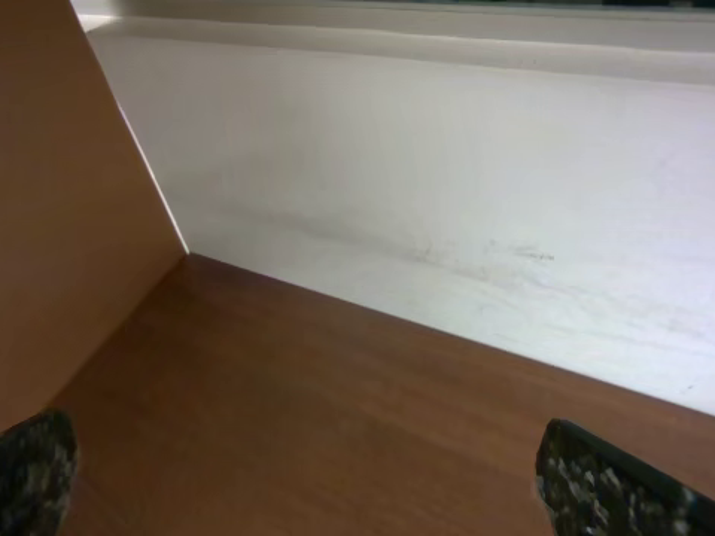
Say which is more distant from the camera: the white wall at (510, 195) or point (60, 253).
point (60, 253)

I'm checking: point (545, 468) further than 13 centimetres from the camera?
no

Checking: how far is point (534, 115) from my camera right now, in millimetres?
405 millimetres

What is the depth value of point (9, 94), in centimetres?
49.1 centimetres

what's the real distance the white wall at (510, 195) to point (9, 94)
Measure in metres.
0.535 metres

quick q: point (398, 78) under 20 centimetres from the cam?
no

